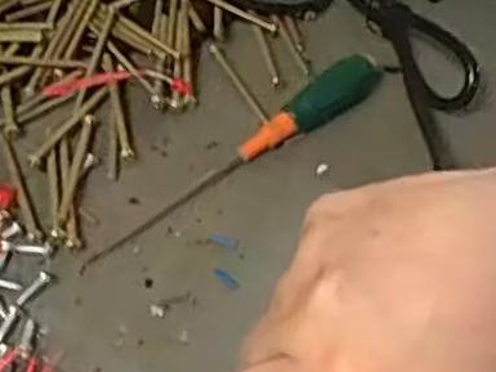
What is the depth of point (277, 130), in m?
0.317
